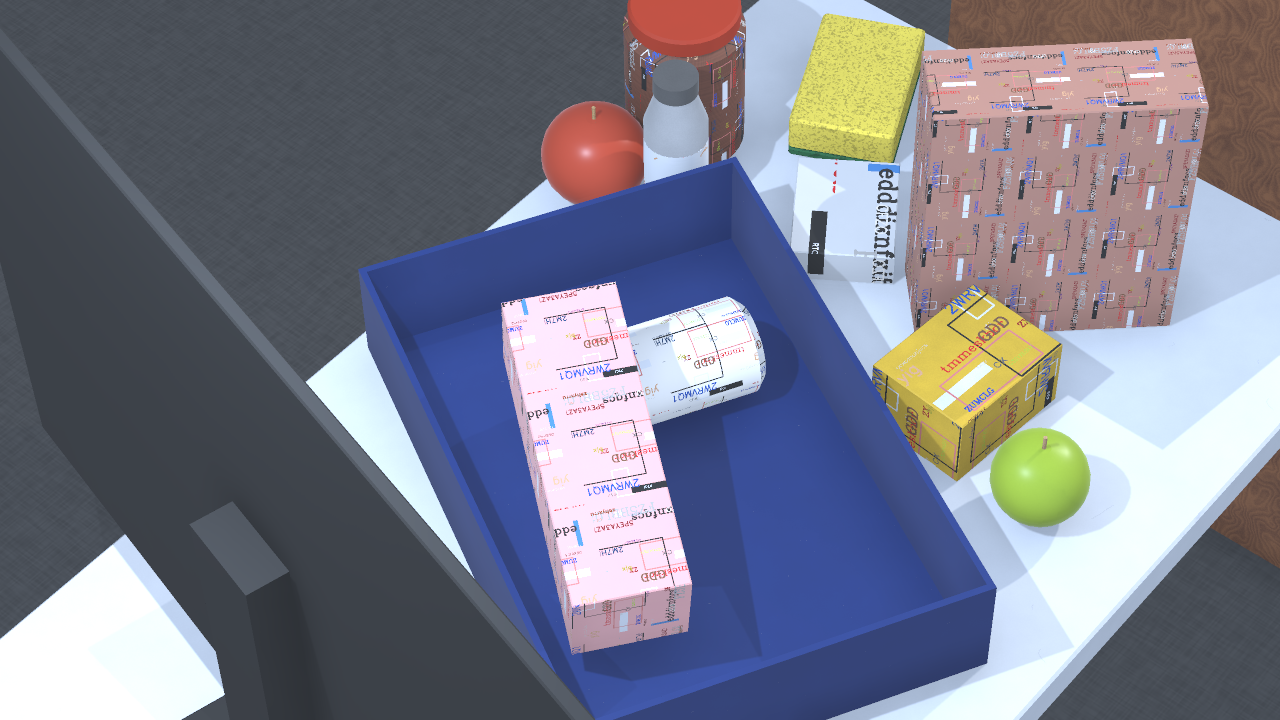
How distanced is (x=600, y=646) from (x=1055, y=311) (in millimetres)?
396

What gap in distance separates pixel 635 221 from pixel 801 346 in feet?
0.452

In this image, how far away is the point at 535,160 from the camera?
9.698 feet

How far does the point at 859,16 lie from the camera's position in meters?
2.140

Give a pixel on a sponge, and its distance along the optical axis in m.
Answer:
(856,90), 2.042 m

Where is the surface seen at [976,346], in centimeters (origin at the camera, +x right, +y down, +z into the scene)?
(21.1, -0.8, 185.9)

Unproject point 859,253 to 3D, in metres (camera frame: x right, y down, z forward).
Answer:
(0.144, -0.070, 1.951)

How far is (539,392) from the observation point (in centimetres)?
174.8

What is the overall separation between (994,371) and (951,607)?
0.652 ft

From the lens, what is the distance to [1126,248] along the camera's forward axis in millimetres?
1881

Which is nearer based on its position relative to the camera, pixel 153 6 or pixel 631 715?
pixel 631 715

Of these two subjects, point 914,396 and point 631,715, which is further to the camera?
point 914,396

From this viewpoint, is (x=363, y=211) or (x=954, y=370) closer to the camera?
(x=954, y=370)

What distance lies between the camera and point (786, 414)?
6.205 feet

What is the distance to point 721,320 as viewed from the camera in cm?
186.0

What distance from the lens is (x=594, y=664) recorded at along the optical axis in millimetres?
1766

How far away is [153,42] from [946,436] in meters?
1.471

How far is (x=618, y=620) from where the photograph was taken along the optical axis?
1.716 meters
